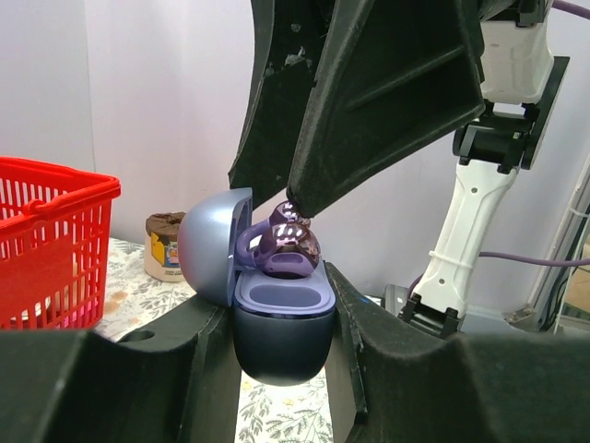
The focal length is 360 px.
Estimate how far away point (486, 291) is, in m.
0.75
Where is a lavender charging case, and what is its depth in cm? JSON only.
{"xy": [283, 317], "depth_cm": 8.4}
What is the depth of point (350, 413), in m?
0.08
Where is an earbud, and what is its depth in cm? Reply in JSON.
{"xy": [288, 251], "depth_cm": 10.1}
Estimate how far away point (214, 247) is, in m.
0.09
